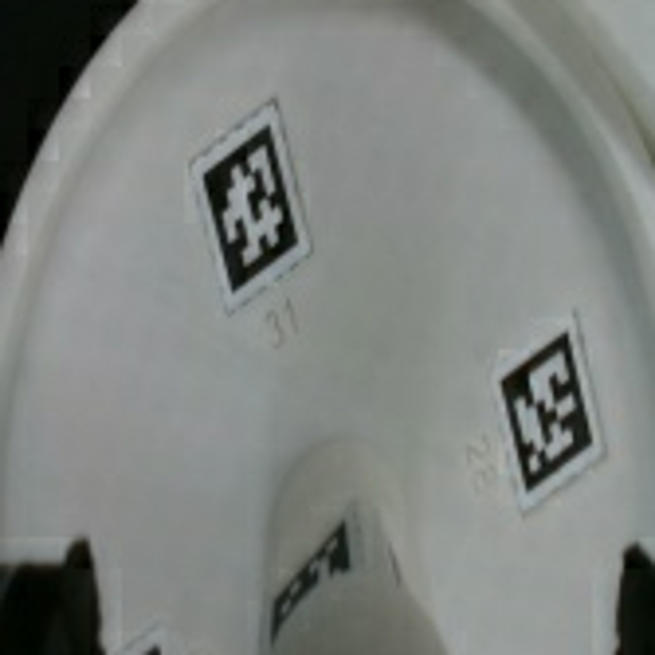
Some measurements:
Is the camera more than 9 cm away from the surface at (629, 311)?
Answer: yes
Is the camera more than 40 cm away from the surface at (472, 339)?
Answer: no
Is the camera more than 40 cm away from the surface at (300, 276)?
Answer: no
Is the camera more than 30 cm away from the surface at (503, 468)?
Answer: no
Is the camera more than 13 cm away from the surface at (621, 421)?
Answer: yes
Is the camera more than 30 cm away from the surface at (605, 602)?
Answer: no
